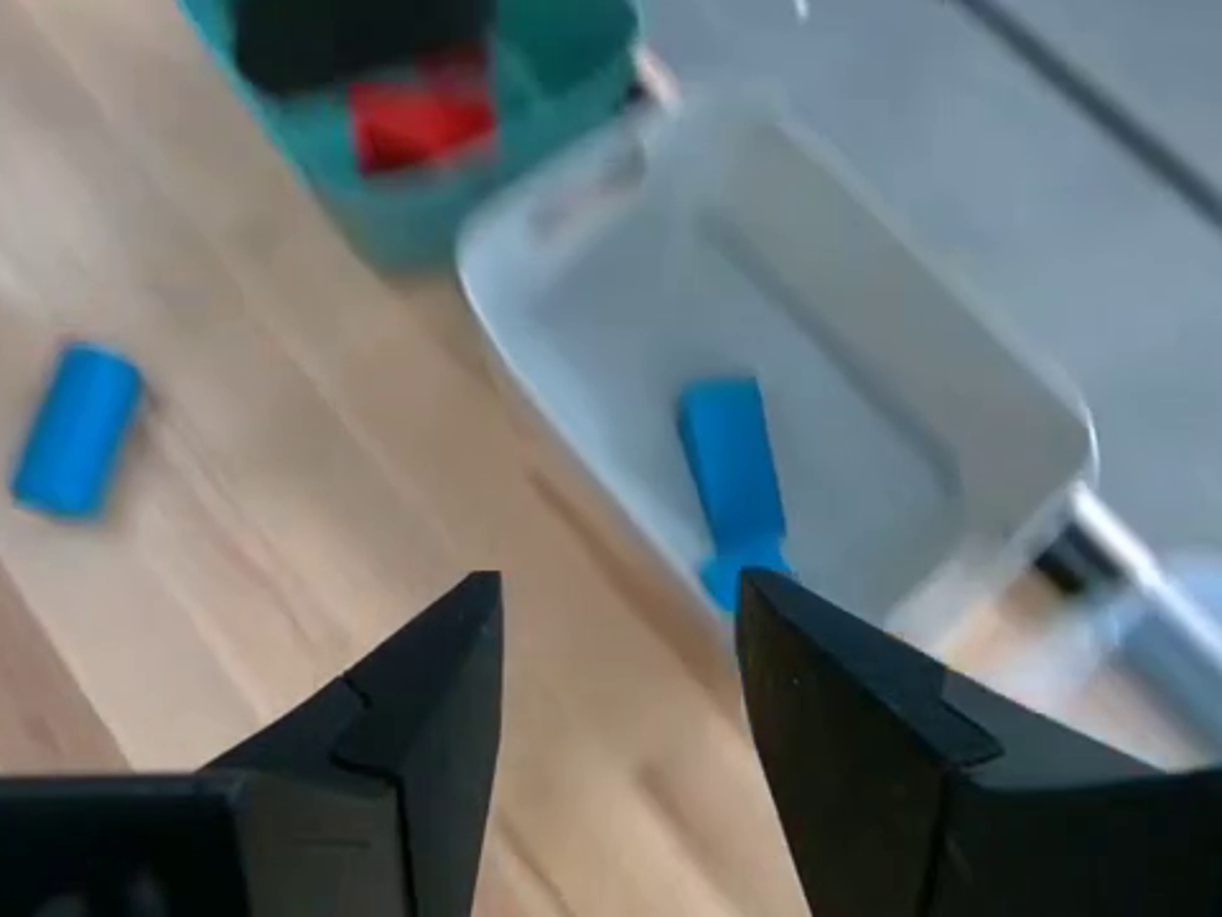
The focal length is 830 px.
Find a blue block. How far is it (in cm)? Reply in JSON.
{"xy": [734, 472], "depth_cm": 32.5}
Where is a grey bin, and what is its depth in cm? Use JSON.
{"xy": [917, 383], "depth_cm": 33.0}
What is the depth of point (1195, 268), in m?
1.32
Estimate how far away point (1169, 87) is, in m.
1.44
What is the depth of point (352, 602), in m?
0.32
